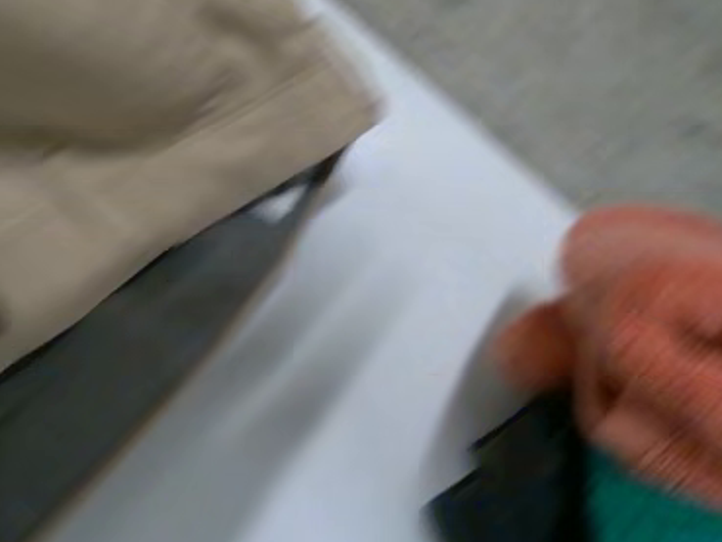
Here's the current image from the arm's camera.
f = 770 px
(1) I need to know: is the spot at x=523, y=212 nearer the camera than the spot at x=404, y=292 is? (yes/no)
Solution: no
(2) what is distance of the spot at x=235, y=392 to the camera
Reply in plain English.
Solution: Maybe 28.0 cm.
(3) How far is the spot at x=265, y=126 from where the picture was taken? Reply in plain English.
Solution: It's about 30.9 cm away.
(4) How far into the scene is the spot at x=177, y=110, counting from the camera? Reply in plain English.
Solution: The depth is 28.7 cm.
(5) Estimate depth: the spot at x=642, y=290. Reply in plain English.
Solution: The spot at x=642, y=290 sits about 21.5 cm away.
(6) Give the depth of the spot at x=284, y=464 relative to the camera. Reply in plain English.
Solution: Its depth is about 27.4 cm.
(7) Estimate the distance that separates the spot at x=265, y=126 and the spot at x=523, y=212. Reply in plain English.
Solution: That's roughly 29.3 cm.
